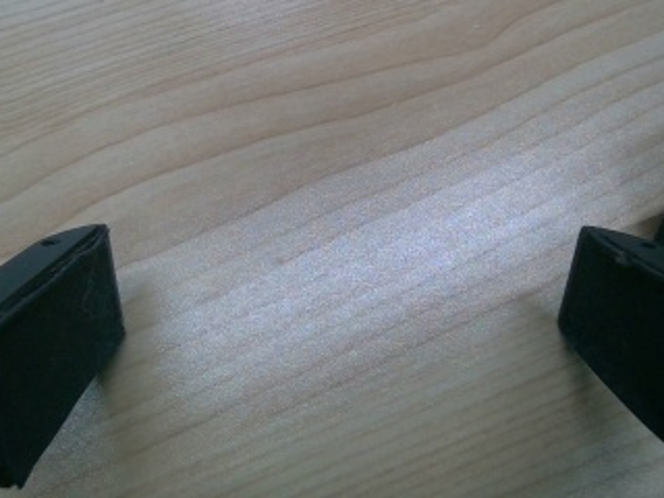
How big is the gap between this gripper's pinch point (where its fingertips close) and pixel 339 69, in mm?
53

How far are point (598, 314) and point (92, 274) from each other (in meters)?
0.09

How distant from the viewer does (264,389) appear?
0.09m

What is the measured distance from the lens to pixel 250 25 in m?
0.13

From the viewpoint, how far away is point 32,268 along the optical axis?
66 millimetres

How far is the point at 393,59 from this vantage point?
0.417 ft

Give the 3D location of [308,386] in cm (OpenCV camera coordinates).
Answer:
(-0.5, 2.8, 9.2)

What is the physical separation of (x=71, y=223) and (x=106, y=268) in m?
0.03

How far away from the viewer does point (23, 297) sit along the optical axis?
0.201ft

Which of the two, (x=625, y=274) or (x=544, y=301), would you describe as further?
(x=544, y=301)

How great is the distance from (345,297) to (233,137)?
0.05 metres

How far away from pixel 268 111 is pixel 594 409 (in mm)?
102

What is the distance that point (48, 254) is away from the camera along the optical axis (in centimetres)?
7.1

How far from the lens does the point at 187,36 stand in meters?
0.13

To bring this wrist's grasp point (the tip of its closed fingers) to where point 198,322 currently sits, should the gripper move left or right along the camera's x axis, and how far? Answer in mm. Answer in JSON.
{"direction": "left", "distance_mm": 34}

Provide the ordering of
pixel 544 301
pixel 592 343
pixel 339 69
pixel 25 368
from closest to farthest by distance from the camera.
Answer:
1. pixel 25 368
2. pixel 592 343
3. pixel 544 301
4. pixel 339 69

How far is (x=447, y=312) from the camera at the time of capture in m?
0.10

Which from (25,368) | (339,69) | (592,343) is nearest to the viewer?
(25,368)

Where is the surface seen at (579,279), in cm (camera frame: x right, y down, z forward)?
(4.5, 0.5, 8.4)

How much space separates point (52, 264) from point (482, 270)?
0.09 meters

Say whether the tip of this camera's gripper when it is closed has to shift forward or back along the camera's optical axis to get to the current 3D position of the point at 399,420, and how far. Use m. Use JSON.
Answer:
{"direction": "back", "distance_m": 0.021}

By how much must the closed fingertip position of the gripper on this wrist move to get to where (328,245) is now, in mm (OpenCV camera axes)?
(-5, -3, -7)

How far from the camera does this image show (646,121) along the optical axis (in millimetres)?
123

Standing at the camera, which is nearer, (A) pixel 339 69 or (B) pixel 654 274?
(B) pixel 654 274

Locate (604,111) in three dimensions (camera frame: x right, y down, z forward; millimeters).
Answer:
(73, -37, 124)

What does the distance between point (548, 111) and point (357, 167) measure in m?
0.06
